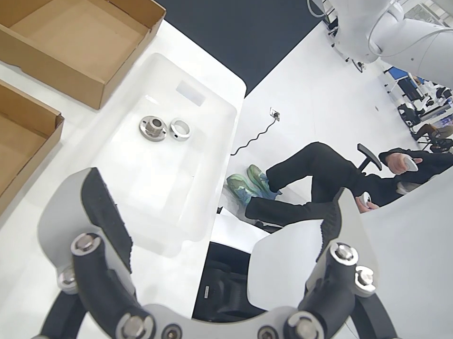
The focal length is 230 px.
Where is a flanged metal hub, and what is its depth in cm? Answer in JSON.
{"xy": [152, 128], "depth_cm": 43.3}
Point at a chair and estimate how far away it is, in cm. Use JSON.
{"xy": [370, 157], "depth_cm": 140.6}
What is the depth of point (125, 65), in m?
0.410
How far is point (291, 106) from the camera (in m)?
2.484
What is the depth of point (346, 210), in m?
0.101
